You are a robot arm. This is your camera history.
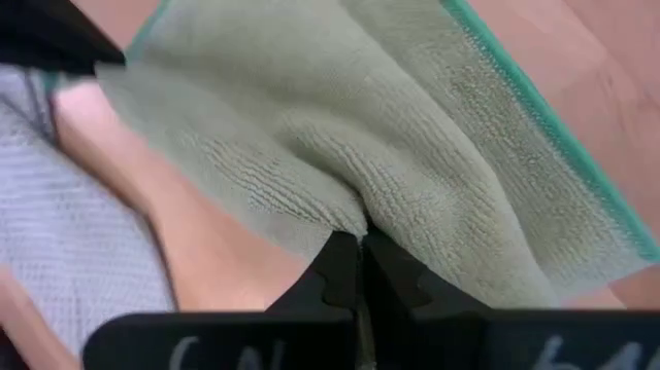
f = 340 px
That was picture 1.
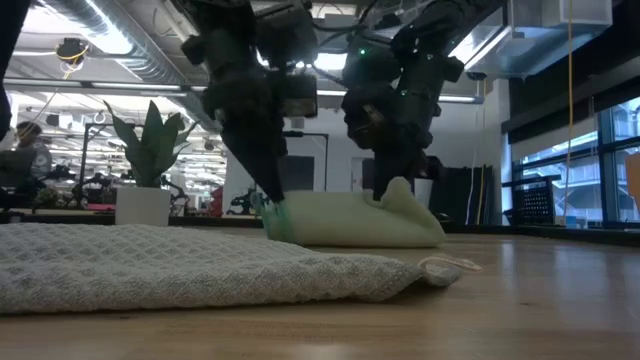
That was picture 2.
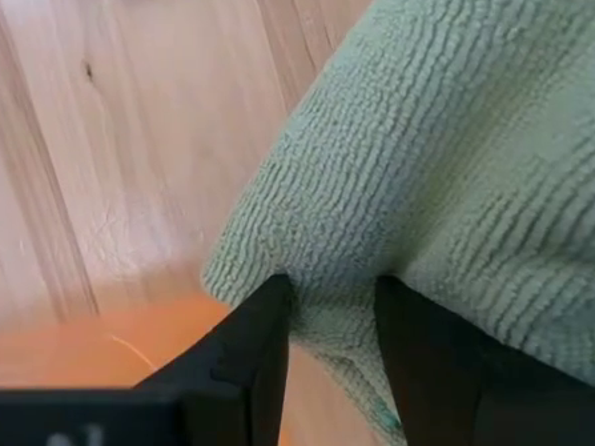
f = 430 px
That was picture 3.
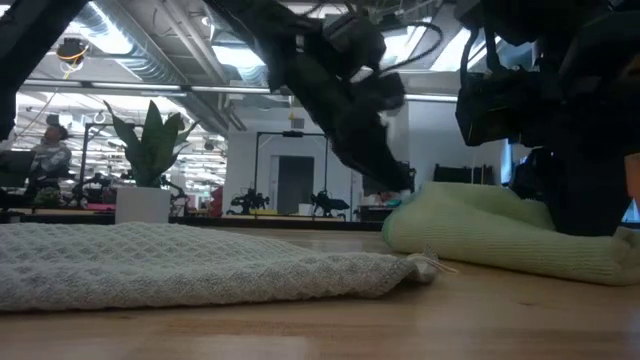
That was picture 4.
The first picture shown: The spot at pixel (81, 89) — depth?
Around 20.8 centimeters.

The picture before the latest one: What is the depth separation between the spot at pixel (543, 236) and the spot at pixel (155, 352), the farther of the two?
Around 7.2 centimeters.

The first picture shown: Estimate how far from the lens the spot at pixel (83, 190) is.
Around 21.0 centimeters.

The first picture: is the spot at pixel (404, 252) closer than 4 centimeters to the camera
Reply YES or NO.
NO.

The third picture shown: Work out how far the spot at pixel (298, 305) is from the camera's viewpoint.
Around 10.8 centimeters.

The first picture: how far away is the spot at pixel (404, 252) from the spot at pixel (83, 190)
Around 21.6 centimeters.

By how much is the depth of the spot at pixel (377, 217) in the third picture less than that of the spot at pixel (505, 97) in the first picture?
2.5 centimeters.

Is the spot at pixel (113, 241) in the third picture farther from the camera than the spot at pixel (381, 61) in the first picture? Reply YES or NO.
YES.

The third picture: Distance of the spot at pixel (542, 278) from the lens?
Around 8.1 centimeters.

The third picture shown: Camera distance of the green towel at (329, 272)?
Around 10.3 centimeters.

